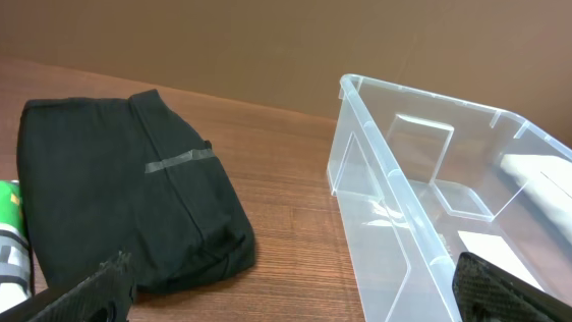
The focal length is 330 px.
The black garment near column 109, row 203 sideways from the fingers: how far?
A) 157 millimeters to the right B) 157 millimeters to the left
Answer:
B) 157 millimeters to the left
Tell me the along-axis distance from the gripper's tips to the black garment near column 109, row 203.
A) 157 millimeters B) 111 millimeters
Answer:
A) 157 millimeters
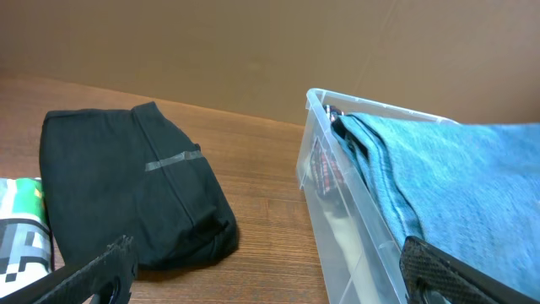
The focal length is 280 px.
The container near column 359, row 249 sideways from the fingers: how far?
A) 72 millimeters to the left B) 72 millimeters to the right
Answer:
B) 72 millimeters to the right
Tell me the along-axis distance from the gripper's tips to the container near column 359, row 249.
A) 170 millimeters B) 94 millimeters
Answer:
B) 94 millimeters
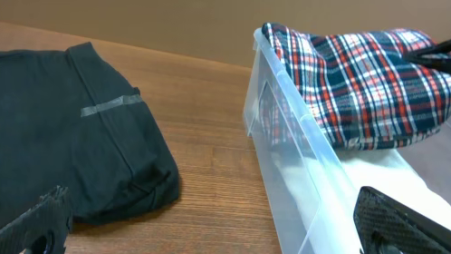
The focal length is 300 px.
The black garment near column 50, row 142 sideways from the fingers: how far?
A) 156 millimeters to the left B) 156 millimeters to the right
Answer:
A) 156 millimeters to the left
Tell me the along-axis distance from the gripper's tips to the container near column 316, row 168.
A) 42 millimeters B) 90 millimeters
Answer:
B) 90 millimeters
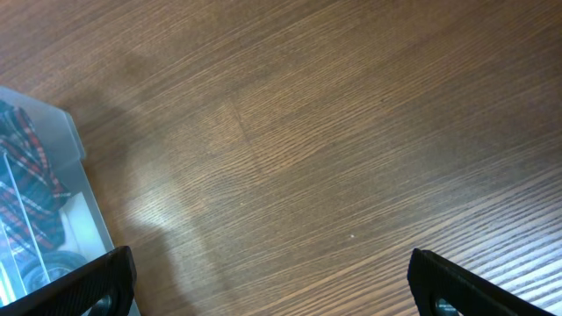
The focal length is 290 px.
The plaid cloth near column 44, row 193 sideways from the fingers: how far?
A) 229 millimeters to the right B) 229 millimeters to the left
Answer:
B) 229 millimeters to the left
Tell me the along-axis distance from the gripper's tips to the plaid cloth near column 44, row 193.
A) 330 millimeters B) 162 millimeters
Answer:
B) 162 millimeters
